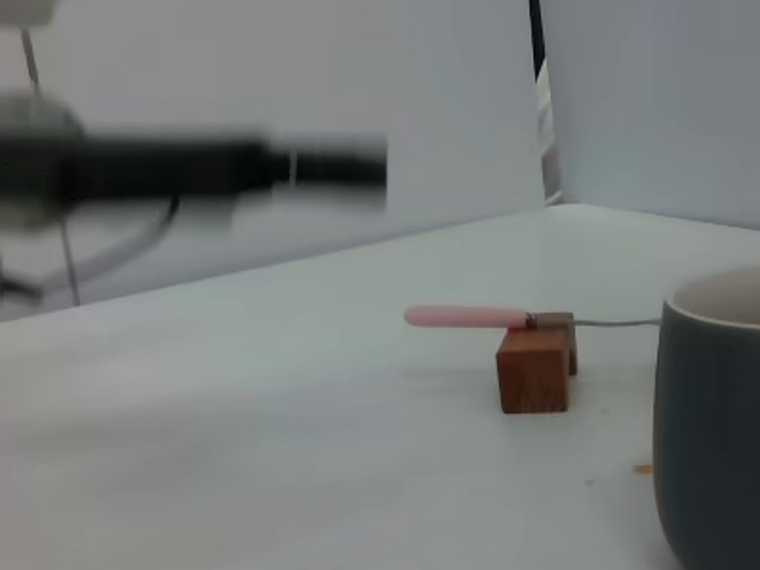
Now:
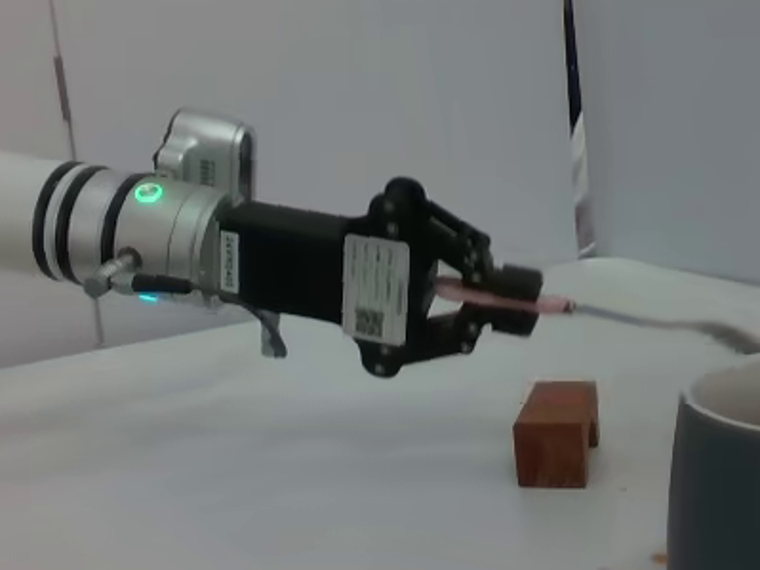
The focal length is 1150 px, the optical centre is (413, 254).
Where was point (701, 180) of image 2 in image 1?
[667, 122]
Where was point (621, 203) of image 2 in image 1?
[588, 149]
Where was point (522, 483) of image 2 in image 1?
[507, 410]
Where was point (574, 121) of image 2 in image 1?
[538, 70]
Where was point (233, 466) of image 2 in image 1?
[220, 407]
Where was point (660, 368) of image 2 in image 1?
[633, 303]
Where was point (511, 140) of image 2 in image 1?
[478, 90]
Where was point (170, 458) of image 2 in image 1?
[157, 403]
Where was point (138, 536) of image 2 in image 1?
[132, 474]
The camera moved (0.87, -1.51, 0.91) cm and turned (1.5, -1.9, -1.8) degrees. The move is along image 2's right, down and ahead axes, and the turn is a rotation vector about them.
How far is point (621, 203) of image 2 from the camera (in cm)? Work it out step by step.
In image 1: (588, 149)
Lens distortion: small
Without the rotation = (588, 149) rotated by (-1.5, 1.9, 1.8) degrees = (630, 185)
Shift in y = 185 - 203 = -18 px
Pixels from centre = 185 - 254 = -69 px
Depth = (focal length * move down - pixels from centre * move ahead) / shift = (1150 * (-1.51) - (-69) * 0.91) / (-18) = (-1736.5 - (-62.79)) / (-18) = -1673.71 / (-18) = 93.0 cm
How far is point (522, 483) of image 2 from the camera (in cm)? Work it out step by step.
In image 1: (507, 410)
Lens distortion: small
Without the rotation = (507, 410) rotated by (-1.5, 1.9, 1.8) degrees = (540, 445)
Shift in y = 445 - 483 = -38 px
Pixels from centre = 445 - 254 = 191 px
Depth = (focal length * move down - pixels from centre * move ahead) / shift = (1150 * (-1.51) - 191 * 0.91) / (-38) = (-1736.5 - 173.81) / (-38) = -1910.31 / (-38) = 50.3 cm
